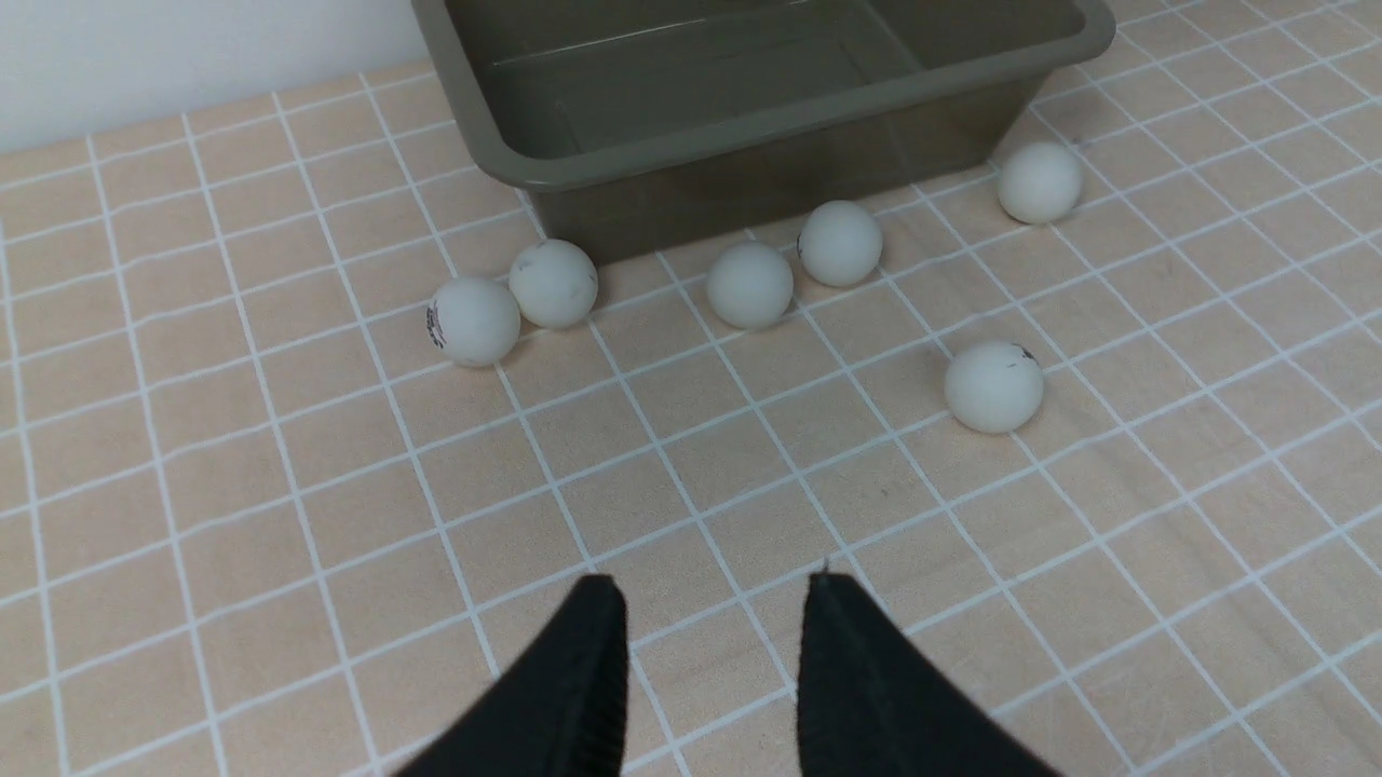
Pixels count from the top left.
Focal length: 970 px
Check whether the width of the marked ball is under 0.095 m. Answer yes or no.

yes

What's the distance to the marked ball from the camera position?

0.401 m

